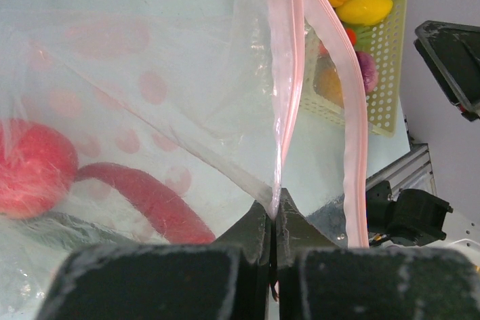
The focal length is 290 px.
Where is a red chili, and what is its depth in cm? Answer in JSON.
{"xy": [151, 197], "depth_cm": 33.2}
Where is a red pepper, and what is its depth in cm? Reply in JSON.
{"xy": [24, 171], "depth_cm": 25.9}
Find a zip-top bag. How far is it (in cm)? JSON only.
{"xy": [158, 96], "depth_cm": 34.0}
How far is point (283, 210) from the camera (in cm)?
10.9
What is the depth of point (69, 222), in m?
0.285
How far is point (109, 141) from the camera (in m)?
0.309
